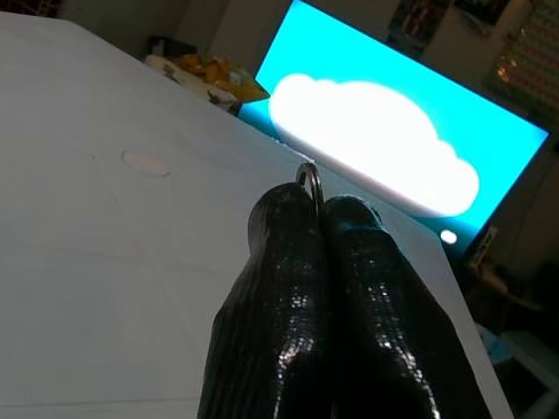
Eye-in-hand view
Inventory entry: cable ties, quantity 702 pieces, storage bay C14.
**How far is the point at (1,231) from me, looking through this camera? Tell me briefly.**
That's 0.269 m.

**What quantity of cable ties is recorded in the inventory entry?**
702 pieces

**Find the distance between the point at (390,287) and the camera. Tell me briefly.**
About 0.065 m.

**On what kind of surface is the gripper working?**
A flat, white surface

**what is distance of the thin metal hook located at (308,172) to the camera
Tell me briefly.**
0.122 m.

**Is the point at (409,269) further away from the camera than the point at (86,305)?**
no

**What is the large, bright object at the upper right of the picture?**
A lit display screen

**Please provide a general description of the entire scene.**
Two dark, glossy gripper fingers extend over a pale, flat surface, with a thin, curved piece of metal at their tips. Behind them, a bright screen shows a white cloud shape on a blue background, and a yellowish, crumpled-looking item lies to its left. The rest of the background is dim, with some items visible on the wall.

